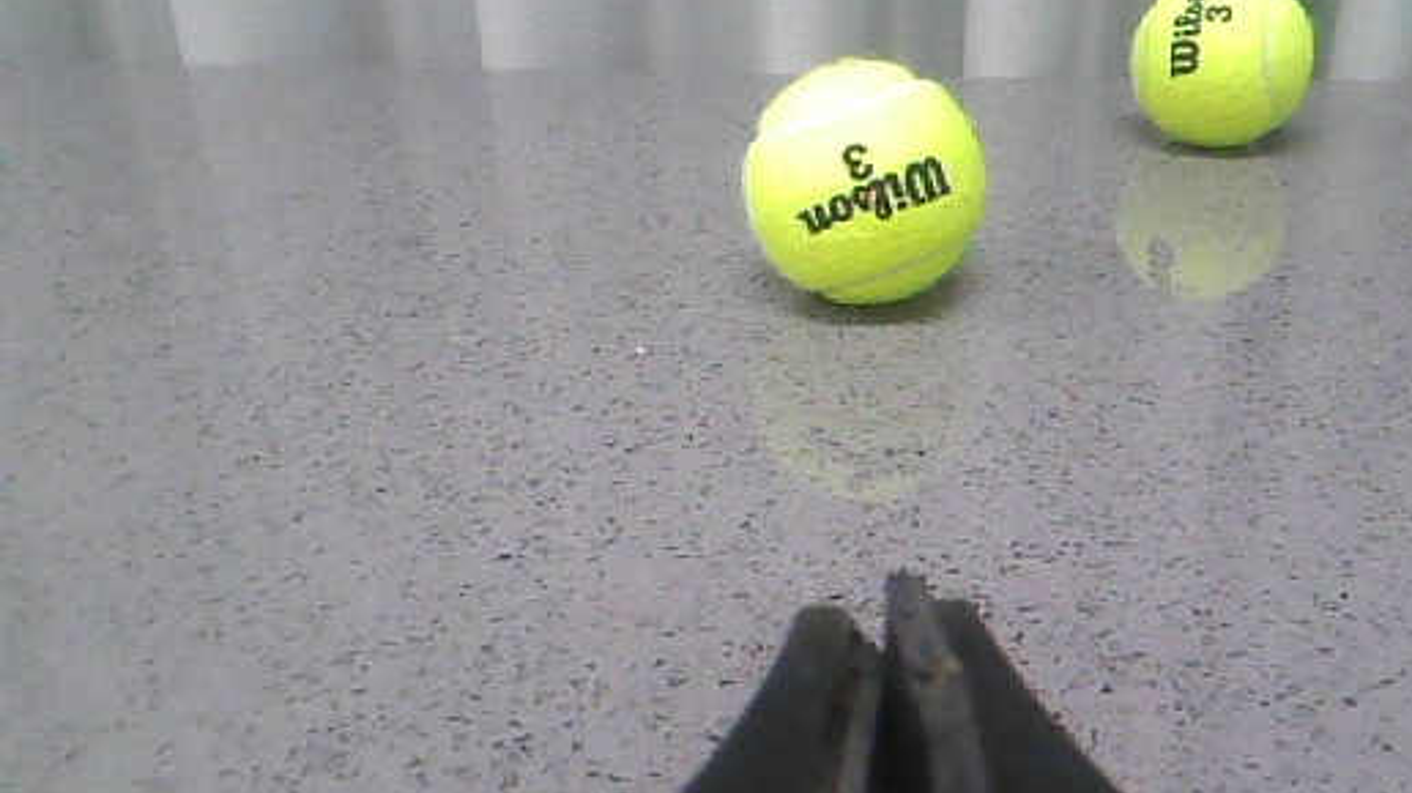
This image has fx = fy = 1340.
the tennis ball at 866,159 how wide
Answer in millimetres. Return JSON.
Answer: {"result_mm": 65}
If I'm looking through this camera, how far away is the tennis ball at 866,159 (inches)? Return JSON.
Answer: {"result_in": 13.8}
